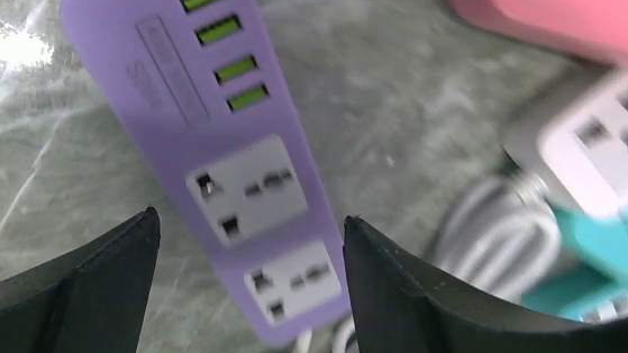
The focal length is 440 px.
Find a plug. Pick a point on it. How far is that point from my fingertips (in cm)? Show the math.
Where the fingertips would meet: pixel (250, 223), depth ~ 14.9 cm
Plug: pixel (570, 139), depth ~ 17.3 cm
Ahead = object depth - fingertip depth = 17.3 - 14.9 = 2.4 cm
Right of the fingertips ~ 12.6 cm
Down from the fingertips ~ -3.0 cm
Straight-line distance = sqrt(ahead**2 + right**2 + down**2) = sqrt(2.4**2 + 12.6**2 + (-3.0)**2) = 13.2 cm
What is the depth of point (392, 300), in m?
0.093
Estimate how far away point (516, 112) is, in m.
0.201
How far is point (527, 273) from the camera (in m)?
0.202
